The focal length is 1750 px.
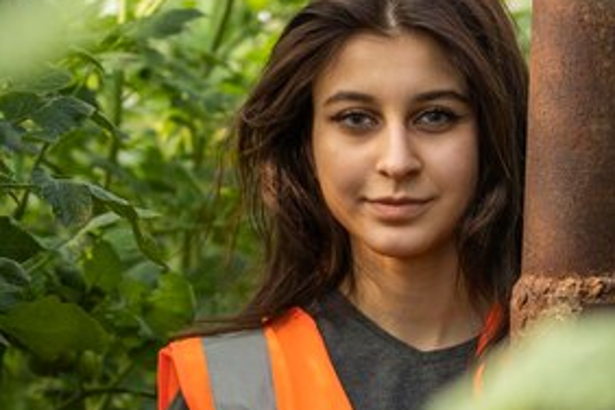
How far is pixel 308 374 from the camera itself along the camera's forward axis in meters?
1.74

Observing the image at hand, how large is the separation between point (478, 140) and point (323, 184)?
0.55ft

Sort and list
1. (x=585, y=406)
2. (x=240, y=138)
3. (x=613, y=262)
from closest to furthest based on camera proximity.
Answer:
1. (x=585, y=406)
2. (x=613, y=262)
3. (x=240, y=138)

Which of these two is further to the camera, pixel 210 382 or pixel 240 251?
pixel 240 251

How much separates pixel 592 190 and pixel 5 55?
0.30 m

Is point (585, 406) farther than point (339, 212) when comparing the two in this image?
No

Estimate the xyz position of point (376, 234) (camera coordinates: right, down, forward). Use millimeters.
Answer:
(69, 30, 1768)

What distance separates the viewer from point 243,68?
2.85m

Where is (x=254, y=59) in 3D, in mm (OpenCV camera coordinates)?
(-88, -238, 2891)

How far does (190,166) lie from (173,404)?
0.68m

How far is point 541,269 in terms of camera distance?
847 mm

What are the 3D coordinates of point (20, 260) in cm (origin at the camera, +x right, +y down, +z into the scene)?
(-19, 4, 114)

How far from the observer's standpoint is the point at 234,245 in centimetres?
216

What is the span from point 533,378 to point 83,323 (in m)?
1.00

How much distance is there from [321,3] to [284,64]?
79 millimetres

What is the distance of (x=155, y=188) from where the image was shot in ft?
6.97

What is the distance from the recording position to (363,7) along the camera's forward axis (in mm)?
1894

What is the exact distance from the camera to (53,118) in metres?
1.08

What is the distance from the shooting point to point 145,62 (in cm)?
187

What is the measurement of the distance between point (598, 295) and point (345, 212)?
101 centimetres

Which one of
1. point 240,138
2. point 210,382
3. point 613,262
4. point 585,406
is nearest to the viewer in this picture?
point 585,406

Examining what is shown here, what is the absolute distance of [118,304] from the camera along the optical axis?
166cm

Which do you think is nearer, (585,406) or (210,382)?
(585,406)
